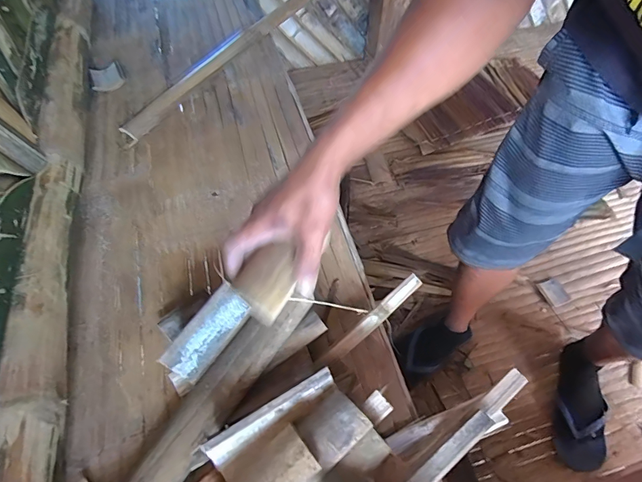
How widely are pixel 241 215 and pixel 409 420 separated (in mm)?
416

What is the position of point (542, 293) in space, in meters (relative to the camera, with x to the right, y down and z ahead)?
(0.617, 0.147, 1.091)

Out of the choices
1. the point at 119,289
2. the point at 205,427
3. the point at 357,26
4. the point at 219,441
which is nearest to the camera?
the point at 219,441

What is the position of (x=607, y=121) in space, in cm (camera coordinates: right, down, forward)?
(34.0, -14.3, 47.0)

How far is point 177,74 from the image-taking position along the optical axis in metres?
0.878

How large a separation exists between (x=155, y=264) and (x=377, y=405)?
404 mm

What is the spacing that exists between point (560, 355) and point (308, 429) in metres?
0.886

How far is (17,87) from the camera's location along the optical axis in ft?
2.023

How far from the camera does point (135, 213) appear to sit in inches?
26.31

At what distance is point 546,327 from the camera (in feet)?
3.439

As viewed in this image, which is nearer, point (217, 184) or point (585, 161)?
point (585, 161)

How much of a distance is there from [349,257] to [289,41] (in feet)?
4.695

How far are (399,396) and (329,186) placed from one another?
31.1 cm

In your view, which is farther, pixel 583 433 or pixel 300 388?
pixel 583 433

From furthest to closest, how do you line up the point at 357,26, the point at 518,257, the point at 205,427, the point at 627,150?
1. the point at 357,26
2. the point at 518,257
3. the point at 627,150
4. the point at 205,427

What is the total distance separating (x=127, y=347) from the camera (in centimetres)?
54.7

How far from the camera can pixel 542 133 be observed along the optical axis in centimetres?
52.8

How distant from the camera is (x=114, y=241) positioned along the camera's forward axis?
63.9cm

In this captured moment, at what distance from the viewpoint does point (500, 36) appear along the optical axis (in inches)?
13.64

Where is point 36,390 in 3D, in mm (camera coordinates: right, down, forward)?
(-324, 171, 427)

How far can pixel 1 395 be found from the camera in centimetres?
40.4

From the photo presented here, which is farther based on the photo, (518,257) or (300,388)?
(518,257)

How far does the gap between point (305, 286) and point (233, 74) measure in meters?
0.706
